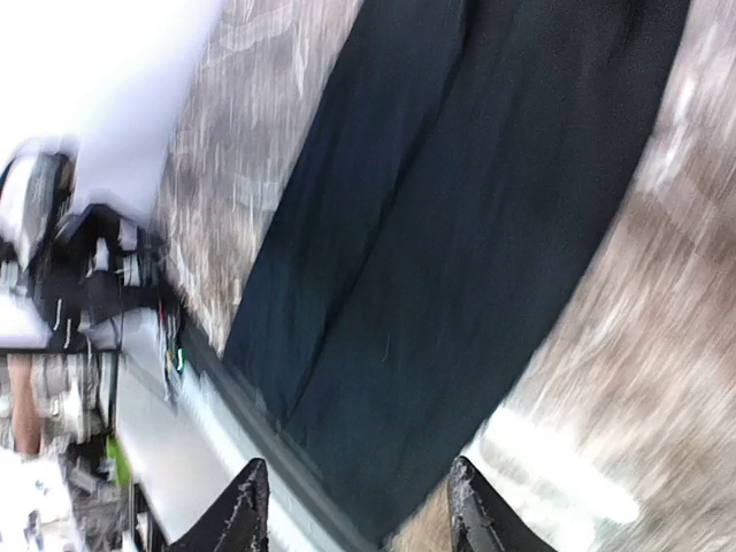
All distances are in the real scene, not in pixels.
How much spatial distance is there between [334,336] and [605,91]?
10.51 inches

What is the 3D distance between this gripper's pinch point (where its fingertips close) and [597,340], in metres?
0.163

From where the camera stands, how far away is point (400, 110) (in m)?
0.276

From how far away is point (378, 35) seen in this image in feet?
0.946

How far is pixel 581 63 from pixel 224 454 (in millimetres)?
528

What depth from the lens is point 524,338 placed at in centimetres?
21.7

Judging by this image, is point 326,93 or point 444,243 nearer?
point 444,243

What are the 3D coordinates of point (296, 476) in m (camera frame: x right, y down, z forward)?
(-0.060, 0.196, 0.350)

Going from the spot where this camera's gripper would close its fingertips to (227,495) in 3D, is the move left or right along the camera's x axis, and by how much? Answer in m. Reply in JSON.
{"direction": "left", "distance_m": 0.029}

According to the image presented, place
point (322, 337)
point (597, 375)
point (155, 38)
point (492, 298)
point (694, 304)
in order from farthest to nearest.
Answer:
point (155, 38)
point (322, 337)
point (492, 298)
point (597, 375)
point (694, 304)

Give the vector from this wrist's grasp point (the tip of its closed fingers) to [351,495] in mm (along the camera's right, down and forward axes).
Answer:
(-6, 135, 208)

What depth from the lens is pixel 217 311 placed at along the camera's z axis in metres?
0.461

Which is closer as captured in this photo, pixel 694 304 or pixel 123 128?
pixel 694 304

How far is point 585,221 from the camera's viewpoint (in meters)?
0.194

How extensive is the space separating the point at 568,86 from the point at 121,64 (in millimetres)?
689

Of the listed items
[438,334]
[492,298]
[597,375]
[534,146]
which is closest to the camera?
[597,375]

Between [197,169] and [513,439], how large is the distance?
524 mm

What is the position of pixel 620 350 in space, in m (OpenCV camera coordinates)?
(0.142, 0.040, 0.179)

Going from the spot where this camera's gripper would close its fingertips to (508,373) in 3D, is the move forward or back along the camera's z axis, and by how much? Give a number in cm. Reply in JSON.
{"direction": "forward", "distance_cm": 12.9}

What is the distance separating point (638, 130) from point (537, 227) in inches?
3.33

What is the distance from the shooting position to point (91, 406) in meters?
1.125

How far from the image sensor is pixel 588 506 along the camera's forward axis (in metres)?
0.178

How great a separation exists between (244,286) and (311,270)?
11.3 centimetres

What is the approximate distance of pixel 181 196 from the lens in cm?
56.4

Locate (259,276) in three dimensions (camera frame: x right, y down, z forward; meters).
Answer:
(-0.102, 0.000, 0.399)

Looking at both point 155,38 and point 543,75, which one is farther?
point 155,38

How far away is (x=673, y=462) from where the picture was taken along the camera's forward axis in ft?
0.489
